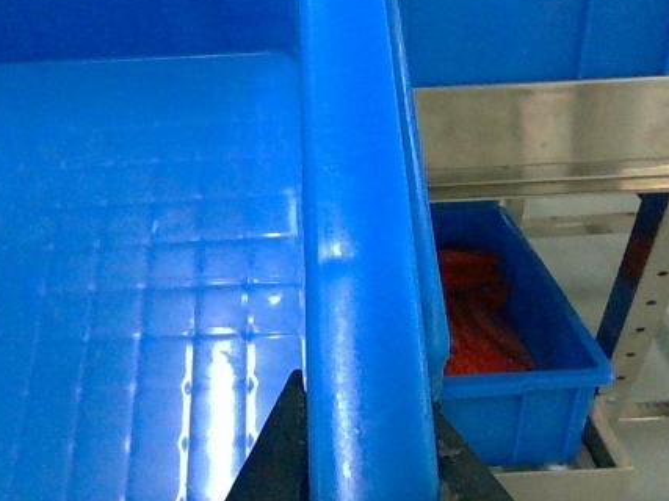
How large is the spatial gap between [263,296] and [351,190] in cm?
16.6

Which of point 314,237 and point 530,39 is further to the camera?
point 530,39

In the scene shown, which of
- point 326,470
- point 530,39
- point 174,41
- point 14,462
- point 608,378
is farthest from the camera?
point 608,378

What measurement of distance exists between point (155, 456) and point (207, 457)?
1.9cm

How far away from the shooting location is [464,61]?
0.50m

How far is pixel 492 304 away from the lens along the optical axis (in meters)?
1.10

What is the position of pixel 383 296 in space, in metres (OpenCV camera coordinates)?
(0.007, 0.006, 0.086)

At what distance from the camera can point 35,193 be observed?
274 mm

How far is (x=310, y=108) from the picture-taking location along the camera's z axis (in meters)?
0.10

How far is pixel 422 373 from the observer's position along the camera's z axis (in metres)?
0.08

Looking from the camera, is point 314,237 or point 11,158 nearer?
point 314,237

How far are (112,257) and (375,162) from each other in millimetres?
196

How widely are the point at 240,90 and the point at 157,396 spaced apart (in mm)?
148

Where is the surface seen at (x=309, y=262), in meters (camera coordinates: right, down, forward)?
(-0.004, 0.002, 0.089)

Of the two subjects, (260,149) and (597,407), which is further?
(597,407)

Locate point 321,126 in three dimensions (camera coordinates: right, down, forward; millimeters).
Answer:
(-2, -19, 96)

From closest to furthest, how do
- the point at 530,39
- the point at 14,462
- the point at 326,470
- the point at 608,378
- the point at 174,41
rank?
the point at 326,470
the point at 14,462
the point at 174,41
the point at 530,39
the point at 608,378

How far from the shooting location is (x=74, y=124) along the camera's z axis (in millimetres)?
288

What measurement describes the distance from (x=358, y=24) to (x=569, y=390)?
819 mm

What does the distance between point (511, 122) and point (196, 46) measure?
1.014ft

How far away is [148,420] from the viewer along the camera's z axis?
0.23 metres

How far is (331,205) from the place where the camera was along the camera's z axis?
0.09m

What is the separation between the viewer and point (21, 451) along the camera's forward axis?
225mm
